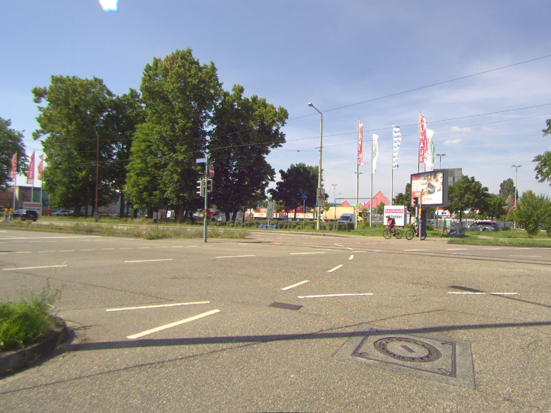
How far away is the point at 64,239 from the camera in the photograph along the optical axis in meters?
17.0

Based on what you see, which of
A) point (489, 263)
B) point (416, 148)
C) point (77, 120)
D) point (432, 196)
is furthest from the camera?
point (77, 120)

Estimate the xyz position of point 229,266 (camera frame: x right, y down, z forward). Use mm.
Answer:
(-1246, 1564, 9241)

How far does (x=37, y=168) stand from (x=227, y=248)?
225 ft

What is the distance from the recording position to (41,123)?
2076 inches

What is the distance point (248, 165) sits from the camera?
4796 centimetres

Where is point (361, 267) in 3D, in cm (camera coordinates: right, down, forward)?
(232, 158, 909)

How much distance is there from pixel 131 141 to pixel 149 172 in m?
5.22

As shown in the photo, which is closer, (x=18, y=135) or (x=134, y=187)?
(x=134, y=187)

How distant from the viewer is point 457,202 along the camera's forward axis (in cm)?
4251

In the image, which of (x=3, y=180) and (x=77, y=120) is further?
(x=3, y=180)

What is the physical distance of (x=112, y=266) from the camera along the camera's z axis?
9202 mm

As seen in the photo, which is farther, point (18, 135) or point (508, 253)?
point (18, 135)

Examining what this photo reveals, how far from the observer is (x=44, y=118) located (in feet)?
171

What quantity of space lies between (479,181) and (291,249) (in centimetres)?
4077

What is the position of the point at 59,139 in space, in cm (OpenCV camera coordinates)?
(-3388, -1003, 5429)

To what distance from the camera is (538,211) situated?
120 feet

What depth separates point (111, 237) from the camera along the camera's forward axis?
1844 cm

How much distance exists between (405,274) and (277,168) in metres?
44.1

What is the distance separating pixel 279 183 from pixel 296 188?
2689 millimetres

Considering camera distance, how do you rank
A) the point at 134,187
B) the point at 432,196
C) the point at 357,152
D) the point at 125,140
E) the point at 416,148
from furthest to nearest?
the point at 125,140 → the point at 134,187 → the point at 357,152 → the point at 416,148 → the point at 432,196

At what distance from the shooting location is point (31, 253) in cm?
1189

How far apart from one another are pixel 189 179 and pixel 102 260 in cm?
3699
